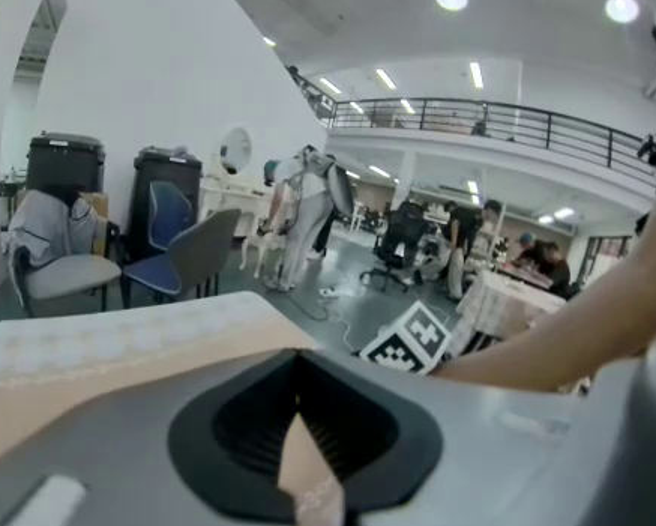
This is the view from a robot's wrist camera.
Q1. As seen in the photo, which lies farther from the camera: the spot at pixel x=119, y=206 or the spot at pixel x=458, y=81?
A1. the spot at pixel x=458, y=81

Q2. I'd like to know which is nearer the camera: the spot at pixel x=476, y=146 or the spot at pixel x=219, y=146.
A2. the spot at pixel x=219, y=146

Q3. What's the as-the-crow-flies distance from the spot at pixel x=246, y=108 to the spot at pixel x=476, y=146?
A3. 4.15 m

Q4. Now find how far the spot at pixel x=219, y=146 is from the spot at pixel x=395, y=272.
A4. 3.07 m

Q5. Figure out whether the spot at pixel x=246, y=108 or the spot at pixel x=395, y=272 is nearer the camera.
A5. the spot at pixel x=246, y=108

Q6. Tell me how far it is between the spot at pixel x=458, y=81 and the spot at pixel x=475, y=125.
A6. 2.88 m

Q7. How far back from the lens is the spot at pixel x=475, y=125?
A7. 4.03 m

